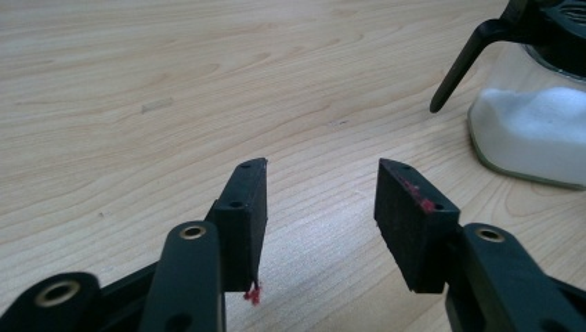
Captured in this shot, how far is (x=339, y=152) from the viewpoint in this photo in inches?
7.45

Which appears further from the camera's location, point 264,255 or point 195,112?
point 195,112

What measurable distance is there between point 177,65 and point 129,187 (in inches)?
5.29

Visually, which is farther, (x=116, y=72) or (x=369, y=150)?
(x=116, y=72)

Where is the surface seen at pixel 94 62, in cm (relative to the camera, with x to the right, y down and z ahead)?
(-16.4, -8.5, 24.5)

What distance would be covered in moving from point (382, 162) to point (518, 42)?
0.403ft

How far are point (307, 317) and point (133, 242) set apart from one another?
0.277ft

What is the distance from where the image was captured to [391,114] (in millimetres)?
224

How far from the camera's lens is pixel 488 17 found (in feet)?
1.331

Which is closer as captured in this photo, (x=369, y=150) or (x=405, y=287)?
(x=405, y=287)

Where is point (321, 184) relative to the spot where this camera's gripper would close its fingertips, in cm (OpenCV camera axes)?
(0.6, 0.3, 5.6)

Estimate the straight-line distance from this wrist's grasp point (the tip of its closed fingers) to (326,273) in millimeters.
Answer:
45

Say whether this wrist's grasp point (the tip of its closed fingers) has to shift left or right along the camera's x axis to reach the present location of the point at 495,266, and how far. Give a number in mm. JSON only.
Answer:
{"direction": "right", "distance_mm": 29}

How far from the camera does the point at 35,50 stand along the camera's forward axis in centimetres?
25.0

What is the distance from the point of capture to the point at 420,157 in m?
0.192

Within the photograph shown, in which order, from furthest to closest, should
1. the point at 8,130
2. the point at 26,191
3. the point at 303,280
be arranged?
the point at 8,130 > the point at 26,191 > the point at 303,280

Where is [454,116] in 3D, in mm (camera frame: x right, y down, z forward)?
(123, -38, 228)

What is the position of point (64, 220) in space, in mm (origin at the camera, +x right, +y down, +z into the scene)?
(-109, 26, 141)

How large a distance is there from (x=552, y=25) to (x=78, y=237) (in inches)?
9.58

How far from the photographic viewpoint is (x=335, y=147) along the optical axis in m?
0.193

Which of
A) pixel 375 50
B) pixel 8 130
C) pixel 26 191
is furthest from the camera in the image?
pixel 375 50

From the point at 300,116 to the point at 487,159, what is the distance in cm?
12.3

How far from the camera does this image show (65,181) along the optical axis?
158 millimetres

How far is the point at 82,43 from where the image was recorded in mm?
266

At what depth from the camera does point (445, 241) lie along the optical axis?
71mm

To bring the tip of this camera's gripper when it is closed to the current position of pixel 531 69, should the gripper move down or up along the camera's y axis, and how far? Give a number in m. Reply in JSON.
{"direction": "up", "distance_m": 0.058}

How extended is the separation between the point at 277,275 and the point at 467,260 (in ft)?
0.278
